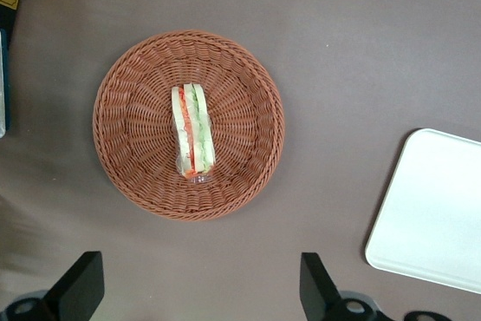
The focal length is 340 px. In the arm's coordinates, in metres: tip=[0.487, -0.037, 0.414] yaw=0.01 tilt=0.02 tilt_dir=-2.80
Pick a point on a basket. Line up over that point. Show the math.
Basket: pixel (132, 121)
Spot straight below the gripper: (224, 139)
Error right in the picture ≈ -0.152 m
Error up in the picture ≈ 0.033 m
Picture right, in the arm's axes = (cos(yaw), sin(yaw)) = (cos(0.01), sin(0.01)) = (1.000, 0.010)
Picture up, in the arm's axes = (-sin(yaw), cos(yaw)) = (-0.010, 1.000)
Move = error right × picture right + error up × picture up = -0.152 × (1.000, 0.010) + 0.033 × (-0.010, 1.000) = (-0.152, 0.031) m
New position = tip + move = (0.487, -0.037) + (-0.152, 0.031) = (0.335, -0.006) m
Length of the move = √((-0.152)² + 0.031²) = 0.155 m
Lined up before moving (within 0.02 m)? 0.155 ≥ 0.02, so no
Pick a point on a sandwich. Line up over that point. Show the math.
Sandwich: pixel (191, 119)
Spot straight below the gripper: (224, 139)
Error right in the picture ≈ -0.048 m
Error up in the picture ≈ 0.038 m
Picture right, in the arm's axes = (cos(yaw), sin(yaw)) = (cos(0.01), sin(0.01)) = (1.000, 0.010)
Picture up, in the arm's axes = (-sin(yaw), cos(yaw)) = (-0.010, 1.000)
Move = error right × picture right + error up × picture up = -0.048 × (1.000, 0.010) + 0.038 × (-0.010, 1.000) = (-0.048, 0.038) m
New position = tip + move = (0.487, -0.037) + (-0.048, 0.038) = (0.439, 0.001) m
Length of the move = √((-0.048)² + 0.038²) = 0.061 m
Lined up before moving (within 0.02 m)? 0.061 ≥ 0.02, so no
